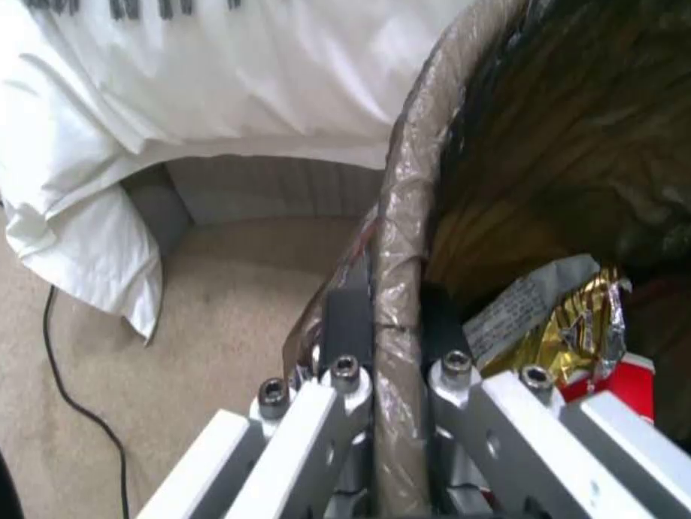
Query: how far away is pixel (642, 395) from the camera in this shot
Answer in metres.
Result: 0.232 metres.
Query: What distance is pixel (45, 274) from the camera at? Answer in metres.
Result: I'd say 0.559 metres.
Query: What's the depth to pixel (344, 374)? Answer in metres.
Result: Roughly 0.098 metres from the viewpoint.
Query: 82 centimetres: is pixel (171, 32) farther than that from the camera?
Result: no
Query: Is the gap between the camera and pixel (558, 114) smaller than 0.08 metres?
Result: no
